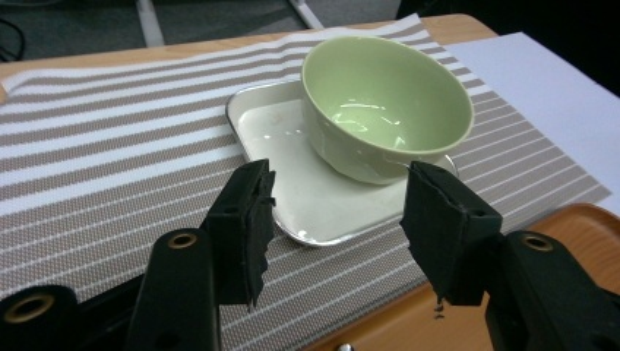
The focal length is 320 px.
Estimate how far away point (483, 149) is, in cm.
29.3
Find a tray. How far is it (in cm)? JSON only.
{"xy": [329, 208], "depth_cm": 22.6}
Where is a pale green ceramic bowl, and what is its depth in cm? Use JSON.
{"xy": [388, 108], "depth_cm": 27.1}
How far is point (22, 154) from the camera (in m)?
0.21
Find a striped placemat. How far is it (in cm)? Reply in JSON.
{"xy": [122, 154], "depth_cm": 22.8}
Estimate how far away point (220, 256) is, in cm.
7.5
